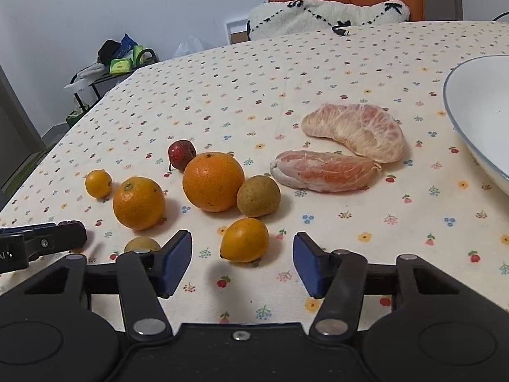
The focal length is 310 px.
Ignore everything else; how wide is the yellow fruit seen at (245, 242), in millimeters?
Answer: 26 mm
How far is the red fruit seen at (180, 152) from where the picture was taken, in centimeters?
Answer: 25 cm
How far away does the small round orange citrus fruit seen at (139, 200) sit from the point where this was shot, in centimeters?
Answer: 20 cm
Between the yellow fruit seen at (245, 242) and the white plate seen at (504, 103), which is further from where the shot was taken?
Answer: the white plate
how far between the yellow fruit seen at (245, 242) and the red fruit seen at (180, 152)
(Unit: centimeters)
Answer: 11 cm
